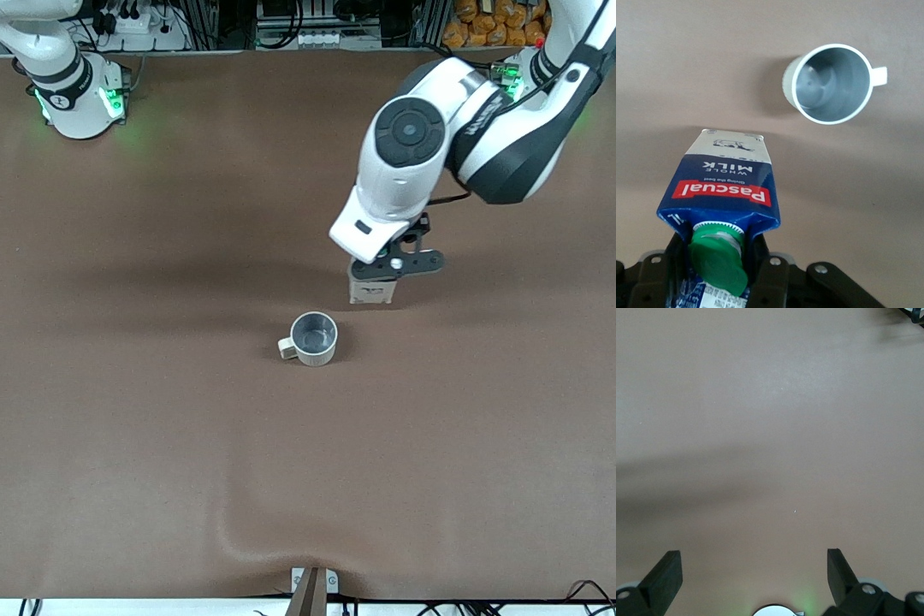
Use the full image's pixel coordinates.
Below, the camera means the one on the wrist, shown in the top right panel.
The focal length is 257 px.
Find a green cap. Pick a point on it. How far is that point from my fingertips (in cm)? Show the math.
Where the fingertips would meet: at (719, 249), depth ~ 16.4 cm
Green cap: at (719, 261), depth ~ 12.5 cm
Forward = object depth - fingertip depth = 12.5 - 16.4 = -3.9 cm
Right of the fingertips ~ 0.2 cm
Down from the fingertips ~ -0.9 cm
Total distance = sqrt(forward**2 + right**2 + down**2) = sqrt((-3.9)**2 + 0.2**2 + (-0.9)**2) = 4.0 cm
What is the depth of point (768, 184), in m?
0.17
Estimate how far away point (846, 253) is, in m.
0.43
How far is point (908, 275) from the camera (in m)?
0.45
